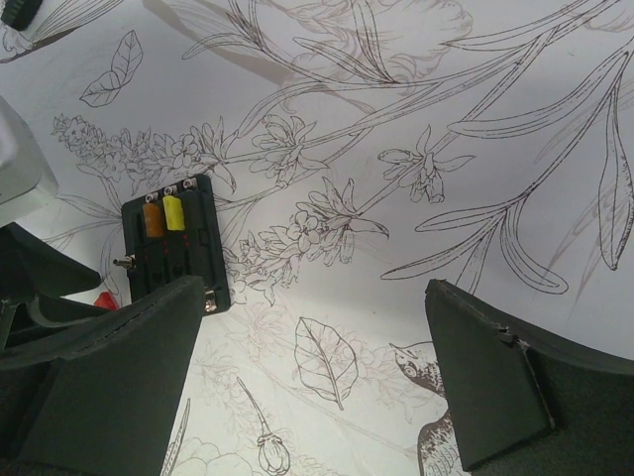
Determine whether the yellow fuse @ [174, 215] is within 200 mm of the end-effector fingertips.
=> yes
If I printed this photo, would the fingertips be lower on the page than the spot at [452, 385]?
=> no
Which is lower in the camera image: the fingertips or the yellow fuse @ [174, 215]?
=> the fingertips
